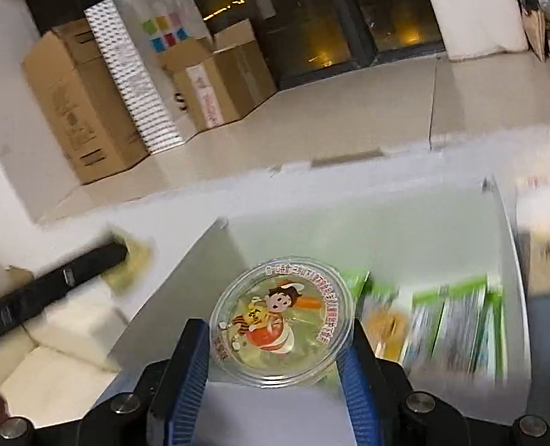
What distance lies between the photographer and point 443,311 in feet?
0.966

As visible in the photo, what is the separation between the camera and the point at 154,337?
313 mm

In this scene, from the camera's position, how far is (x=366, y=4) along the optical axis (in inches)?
31.15

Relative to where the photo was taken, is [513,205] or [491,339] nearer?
[491,339]

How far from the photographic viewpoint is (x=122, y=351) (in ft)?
0.919

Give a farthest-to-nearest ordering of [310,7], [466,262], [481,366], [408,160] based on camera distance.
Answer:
[310,7] → [408,160] → [466,262] → [481,366]

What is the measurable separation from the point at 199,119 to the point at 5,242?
2.519 ft

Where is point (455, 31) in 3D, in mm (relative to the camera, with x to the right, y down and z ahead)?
(328, -349, 583)

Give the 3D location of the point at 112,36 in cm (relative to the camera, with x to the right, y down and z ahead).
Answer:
(-36.1, -42.0, 73.5)

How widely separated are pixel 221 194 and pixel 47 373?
0.893 meters

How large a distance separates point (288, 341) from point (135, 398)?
0.052m

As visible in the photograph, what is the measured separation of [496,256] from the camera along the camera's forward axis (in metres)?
0.314

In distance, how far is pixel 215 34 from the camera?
97.2 cm

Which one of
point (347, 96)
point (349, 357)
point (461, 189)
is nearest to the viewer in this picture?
point (349, 357)

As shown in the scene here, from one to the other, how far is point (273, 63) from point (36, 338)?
3.862ft

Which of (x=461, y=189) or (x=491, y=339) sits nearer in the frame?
(x=491, y=339)

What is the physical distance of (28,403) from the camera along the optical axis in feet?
2.754

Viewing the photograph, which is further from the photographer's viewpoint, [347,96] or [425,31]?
[425,31]

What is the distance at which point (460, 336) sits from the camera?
271 millimetres

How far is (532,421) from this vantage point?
0.064m

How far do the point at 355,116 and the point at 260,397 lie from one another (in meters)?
0.428

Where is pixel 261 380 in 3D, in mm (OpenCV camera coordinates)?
(-4, 48, 111)

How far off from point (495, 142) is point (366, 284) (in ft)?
0.644
